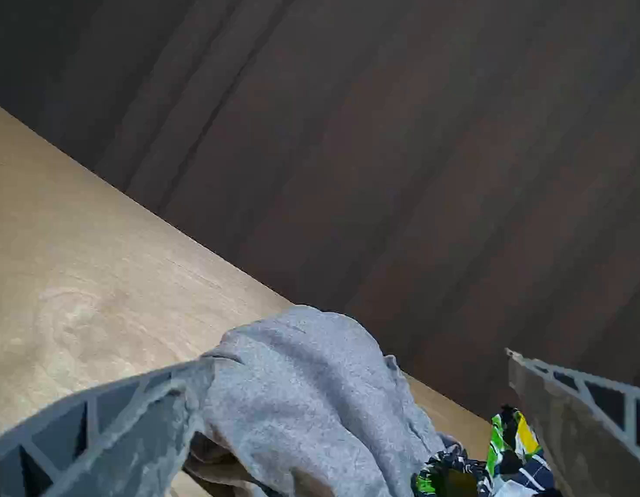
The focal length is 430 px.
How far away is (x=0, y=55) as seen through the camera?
0.860 metres

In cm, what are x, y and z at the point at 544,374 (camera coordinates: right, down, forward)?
(5.2, 3.0, 9.2)

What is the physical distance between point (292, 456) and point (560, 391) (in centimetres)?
14.2

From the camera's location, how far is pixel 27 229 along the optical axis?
282 mm

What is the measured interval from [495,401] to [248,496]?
1.012 meters

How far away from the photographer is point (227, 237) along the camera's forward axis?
96.7 centimetres

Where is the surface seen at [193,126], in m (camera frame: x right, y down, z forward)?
(-0.269, -0.255, 0.897)

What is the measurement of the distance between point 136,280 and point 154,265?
31 mm

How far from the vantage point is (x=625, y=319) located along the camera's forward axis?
3.088 ft

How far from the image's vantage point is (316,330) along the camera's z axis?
12.55 inches

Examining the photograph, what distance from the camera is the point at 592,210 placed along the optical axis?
878 millimetres

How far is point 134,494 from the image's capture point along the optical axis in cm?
7.5

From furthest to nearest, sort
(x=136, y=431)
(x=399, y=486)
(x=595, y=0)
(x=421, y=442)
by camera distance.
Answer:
(x=595, y=0) > (x=421, y=442) > (x=399, y=486) > (x=136, y=431)

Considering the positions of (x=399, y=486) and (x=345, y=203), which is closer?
(x=399, y=486)

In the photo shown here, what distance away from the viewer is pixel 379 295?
0.984 m

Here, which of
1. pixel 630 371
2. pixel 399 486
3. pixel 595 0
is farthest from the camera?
pixel 630 371

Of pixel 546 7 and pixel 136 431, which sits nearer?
pixel 136 431

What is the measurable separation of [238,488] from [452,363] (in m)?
0.911

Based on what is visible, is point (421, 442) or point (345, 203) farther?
point (345, 203)

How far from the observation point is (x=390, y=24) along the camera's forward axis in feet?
2.712

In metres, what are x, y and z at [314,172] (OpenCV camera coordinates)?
(-0.015, -0.164, 0.917)

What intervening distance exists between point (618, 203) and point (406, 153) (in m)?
0.509

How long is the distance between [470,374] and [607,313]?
1.229ft
